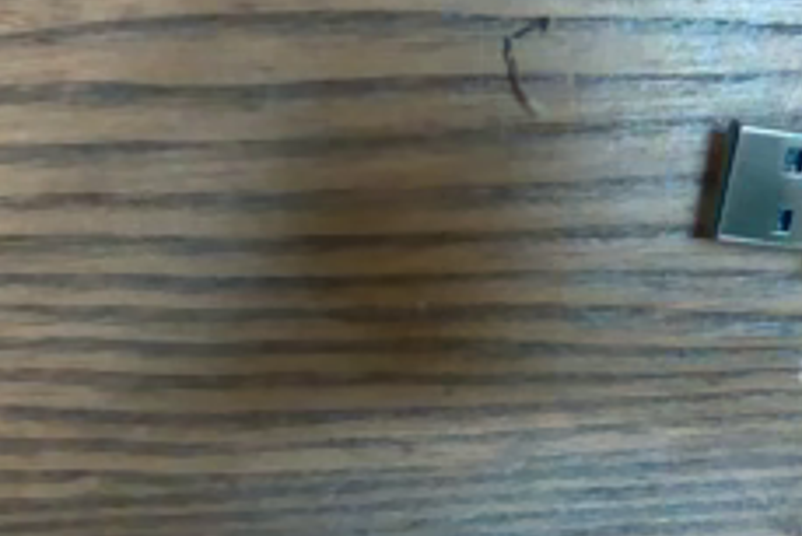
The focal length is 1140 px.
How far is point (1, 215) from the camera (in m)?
0.126
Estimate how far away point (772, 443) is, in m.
0.128
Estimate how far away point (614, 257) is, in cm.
12.4
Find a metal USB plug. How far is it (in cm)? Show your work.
Pixel: (796, 173)
Edge pixels: (783, 245), (795, 134)
Span in pixels = sqrt((795 - 783)^2 + (245 - 134)^2) = 112 px
True span: about 1.2 cm
Depth = focal length * true span / span in pixels = 1140 * 1.2 / 112 = 12.2 cm
